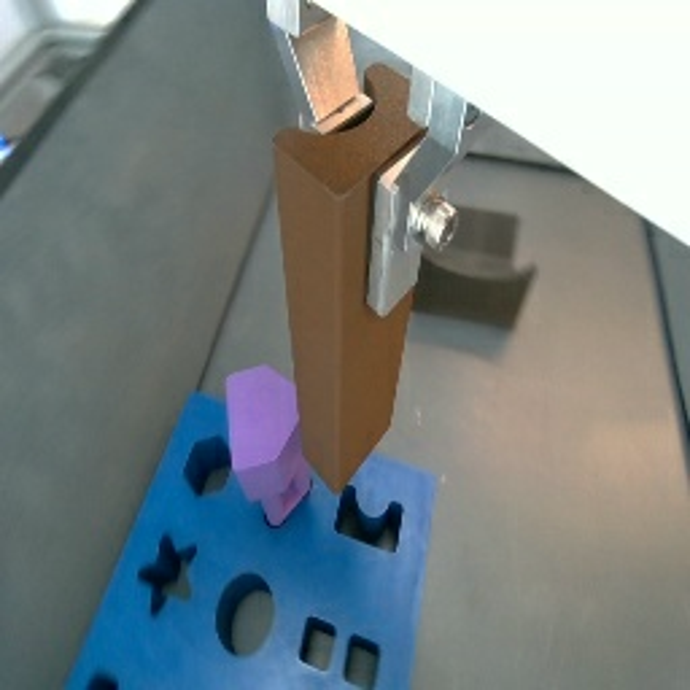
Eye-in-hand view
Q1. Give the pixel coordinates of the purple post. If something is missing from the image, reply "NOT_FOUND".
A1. (265,446)

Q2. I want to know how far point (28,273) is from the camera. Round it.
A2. roughly 35 centimetres

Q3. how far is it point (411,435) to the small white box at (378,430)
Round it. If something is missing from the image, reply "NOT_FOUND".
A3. NOT_FOUND

